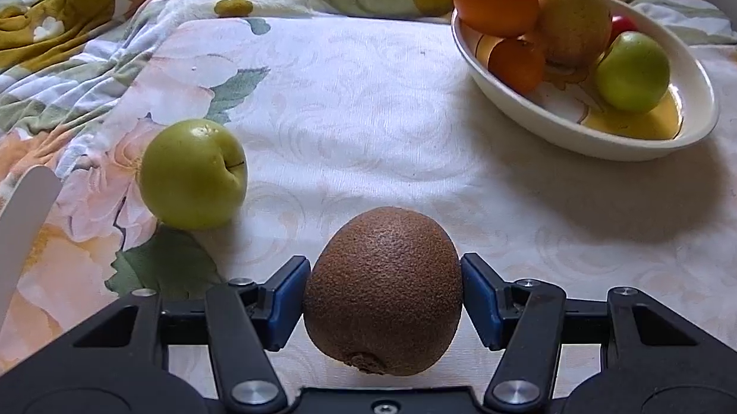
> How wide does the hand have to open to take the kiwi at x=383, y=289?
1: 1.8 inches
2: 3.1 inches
1
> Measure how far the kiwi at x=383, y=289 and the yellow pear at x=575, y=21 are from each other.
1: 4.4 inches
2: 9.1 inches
2
